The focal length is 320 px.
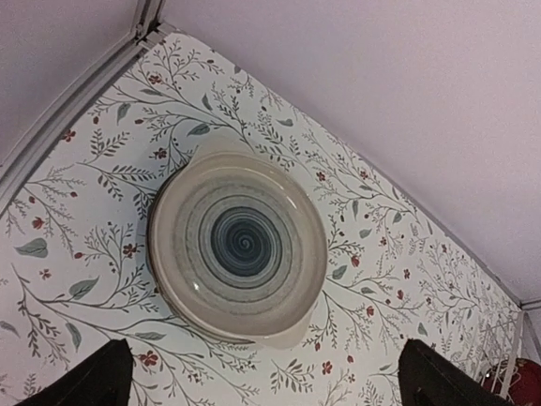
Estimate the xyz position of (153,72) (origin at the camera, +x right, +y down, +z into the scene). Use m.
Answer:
(-0.149, -0.167, 0.367)

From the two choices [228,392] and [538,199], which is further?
[538,199]

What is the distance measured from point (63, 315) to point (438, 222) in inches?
24.52

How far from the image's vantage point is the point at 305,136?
1.501 feet

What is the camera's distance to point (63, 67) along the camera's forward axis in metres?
0.296

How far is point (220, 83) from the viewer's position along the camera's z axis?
1.357 ft

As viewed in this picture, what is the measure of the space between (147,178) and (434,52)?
14.88 inches

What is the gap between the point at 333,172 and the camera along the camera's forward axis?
46.1 centimetres

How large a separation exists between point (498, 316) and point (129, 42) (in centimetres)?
93.1

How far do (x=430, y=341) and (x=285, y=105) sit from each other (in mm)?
449

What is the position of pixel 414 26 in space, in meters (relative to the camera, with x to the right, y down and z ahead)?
(0.177, -0.214, 0.323)

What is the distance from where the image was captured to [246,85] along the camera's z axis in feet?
1.429

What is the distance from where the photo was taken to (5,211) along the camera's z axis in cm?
23.4

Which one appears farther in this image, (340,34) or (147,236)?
(340,34)

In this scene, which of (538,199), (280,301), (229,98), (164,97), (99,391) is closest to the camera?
(99,391)

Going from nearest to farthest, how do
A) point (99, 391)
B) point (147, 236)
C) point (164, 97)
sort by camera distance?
1. point (99, 391)
2. point (147, 236)
3. point (164, 97)

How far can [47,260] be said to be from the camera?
0.243 m

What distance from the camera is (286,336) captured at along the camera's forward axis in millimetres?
282

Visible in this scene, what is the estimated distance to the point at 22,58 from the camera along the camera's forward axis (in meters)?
0.213

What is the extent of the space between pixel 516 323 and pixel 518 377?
277 mm

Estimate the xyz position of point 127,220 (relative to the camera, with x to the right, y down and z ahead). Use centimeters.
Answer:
(-14.1, 1.8, 29.6)

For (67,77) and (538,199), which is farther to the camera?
(538,199)

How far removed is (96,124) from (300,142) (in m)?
0.273
